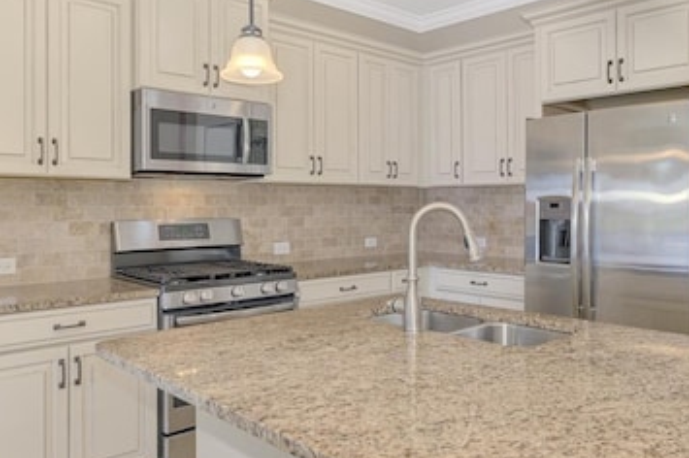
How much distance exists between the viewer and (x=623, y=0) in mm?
3206

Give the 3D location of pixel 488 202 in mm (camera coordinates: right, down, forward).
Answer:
(1070, -196, 4638)

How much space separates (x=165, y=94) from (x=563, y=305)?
226cm

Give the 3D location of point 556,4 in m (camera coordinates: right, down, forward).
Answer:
(1.19, -1.26, 3.47)

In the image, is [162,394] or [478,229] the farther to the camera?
[478,229]

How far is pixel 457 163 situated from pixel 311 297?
4.94ft

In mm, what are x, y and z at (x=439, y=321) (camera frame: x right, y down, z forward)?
(350, 334, 2301)

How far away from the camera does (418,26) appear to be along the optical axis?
13.9 ft

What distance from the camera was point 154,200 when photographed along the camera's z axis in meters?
3.61

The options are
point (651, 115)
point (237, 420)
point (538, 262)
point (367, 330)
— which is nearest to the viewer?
point (237, 420)

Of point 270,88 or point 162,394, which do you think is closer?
point 162,394

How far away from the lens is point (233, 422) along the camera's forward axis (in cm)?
126

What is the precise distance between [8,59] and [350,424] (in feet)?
7.95

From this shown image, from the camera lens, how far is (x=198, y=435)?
2.00 m

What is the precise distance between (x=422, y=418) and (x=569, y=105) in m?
3.04

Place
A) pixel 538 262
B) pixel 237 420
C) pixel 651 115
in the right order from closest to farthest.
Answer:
pixel 237 420
pixel 651 115
pixel 538 262

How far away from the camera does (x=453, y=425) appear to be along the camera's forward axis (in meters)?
1.16

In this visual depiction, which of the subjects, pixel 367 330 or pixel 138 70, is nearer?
pixel 367 330

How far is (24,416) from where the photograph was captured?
8.71 ft

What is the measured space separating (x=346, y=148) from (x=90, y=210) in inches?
63.8

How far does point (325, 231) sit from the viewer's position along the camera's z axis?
4.51m

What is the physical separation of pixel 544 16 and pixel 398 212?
1.93 metres

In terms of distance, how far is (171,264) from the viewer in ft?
11.8
